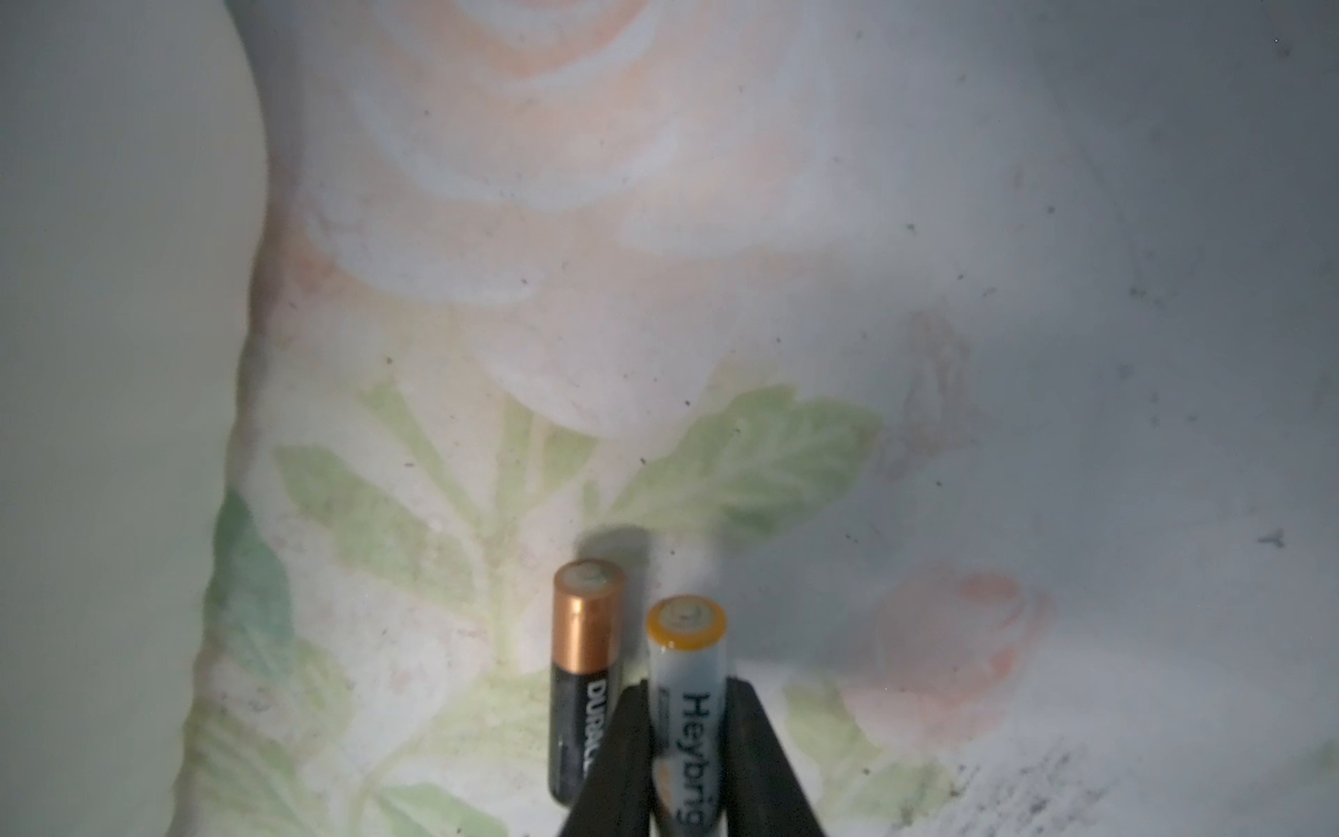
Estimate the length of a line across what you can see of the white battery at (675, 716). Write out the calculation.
Actual size ≈ 1.2 cm
Edges: (650, 717), (722, 715)
Apparent size = √((722 - 650)² + (717 - 715)²) = 72 px
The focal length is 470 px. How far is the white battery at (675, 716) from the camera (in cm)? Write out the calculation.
Depth = focal length · actual size / apparent size = 470 · 1.2 / 72 = 7.8 cm
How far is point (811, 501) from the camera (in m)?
0.098
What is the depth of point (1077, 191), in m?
0.085
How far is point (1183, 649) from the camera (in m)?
0.108
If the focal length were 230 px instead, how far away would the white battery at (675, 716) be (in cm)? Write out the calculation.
Depth = focal length · actual size / apparent size = 230 · 1.2 / 72 = 3.8 cm
